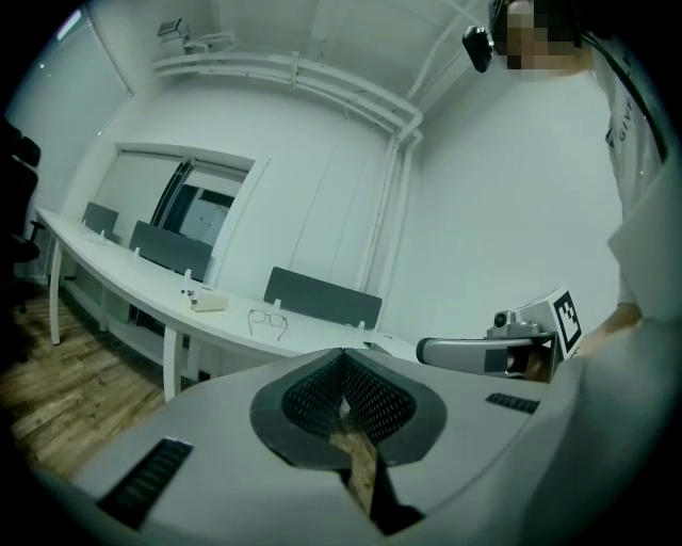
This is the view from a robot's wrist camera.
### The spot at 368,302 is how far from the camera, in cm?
Roughly 114.9 centimetres from the viewpoint.

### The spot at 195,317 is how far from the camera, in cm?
Roughly 40.5 centimetres from the viewpoint.

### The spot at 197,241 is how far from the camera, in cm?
Roughly 87.0 centimetres from the viewpoint.

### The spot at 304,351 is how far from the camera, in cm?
Roughly 48.2 centimetres from the viewpoint.

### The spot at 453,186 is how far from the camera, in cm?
Roughly 116.0 centimetres from the viewpoint.

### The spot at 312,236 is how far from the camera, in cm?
Roughly 120.8 centimetres from the viewpoint.

